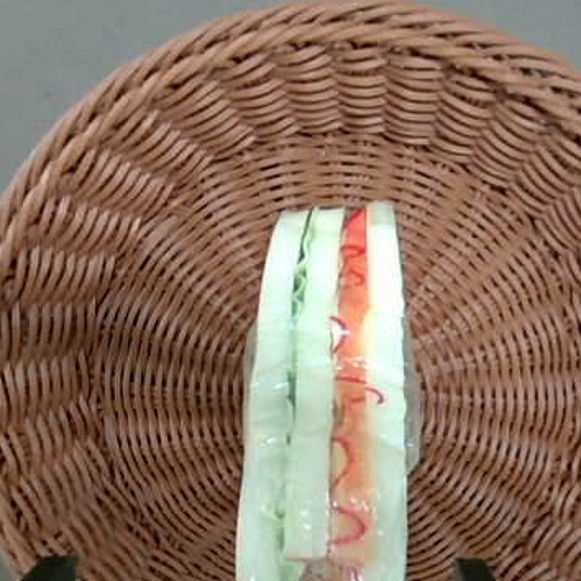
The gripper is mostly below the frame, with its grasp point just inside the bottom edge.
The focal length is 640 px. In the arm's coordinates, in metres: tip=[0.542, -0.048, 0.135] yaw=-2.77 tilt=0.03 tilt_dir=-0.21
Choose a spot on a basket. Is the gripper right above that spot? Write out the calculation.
Basket: pixel (565, 297)
Where the gripper would land: (271, 556)
Error right in the image: about 0.117 m
Error up in the image: about 0.063 m
Image right, in the arm's axes = (cos(yaw), sin(yaw)) = (cos(-2.77), sin(-2.77)) = (-0.932, -0.363)
Image up, in the arm's axes = (-sin(yaw), cos(yaw)) = (0.363, -0.932)
Move = error right * image right + error up * image up = 0.117 * (-0.932, -0.363) + 0.063 * (0.363, -0.932) = (-0.086, -0.101) m
Target = tip + move = (0.542, -0.048) + (-0.086, -0.101) = (0.456, -0.149) m
Distance to move = sqrt((-0.086)^2 + (-0.101)^2) = 0.133 m
Lined up (within 0.02 m)? 0.133 >= 0.02, so no
